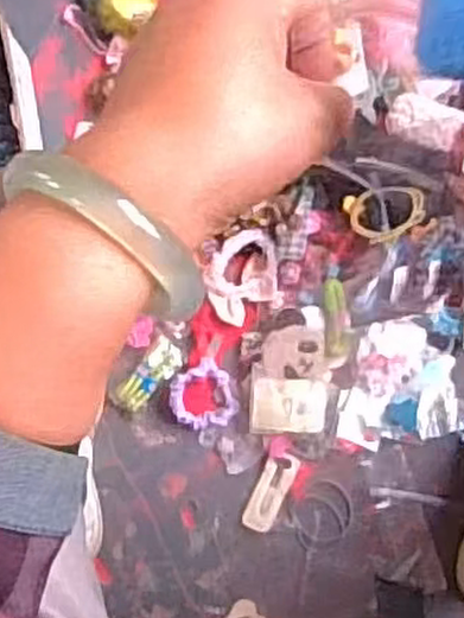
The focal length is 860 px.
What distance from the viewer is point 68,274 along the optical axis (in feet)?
0.850

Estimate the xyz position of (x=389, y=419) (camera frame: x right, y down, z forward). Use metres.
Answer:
(0.143, 0.101, 0.784)

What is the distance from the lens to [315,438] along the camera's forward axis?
78.3cm

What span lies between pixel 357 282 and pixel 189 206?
0.511 metres

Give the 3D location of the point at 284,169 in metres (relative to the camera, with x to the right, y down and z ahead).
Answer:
(0.016, -0.043, 0.287)

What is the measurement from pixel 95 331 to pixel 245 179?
0.067 m

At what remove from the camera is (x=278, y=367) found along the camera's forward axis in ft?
2.551

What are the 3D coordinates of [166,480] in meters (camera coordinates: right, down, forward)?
(-0.061, 0.162, 0.793)

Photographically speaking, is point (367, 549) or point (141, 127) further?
point (367, 549)

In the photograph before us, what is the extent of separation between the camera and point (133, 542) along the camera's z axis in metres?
0.788

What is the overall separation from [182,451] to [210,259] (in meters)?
0.179

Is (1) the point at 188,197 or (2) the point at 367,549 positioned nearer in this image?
(1) the point at 188,197

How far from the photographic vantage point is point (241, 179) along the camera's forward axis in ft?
0.913

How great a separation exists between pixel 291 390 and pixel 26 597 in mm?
498

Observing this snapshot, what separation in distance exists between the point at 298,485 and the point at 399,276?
20.9 centimetres

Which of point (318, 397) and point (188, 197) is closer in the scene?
point (188, 197)

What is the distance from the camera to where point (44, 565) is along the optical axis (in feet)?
0.953

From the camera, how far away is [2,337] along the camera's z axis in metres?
0.260

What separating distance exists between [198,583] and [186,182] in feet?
1.958

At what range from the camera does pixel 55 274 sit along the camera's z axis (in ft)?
0.849

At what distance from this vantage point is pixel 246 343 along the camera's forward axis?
79.2 centimetres
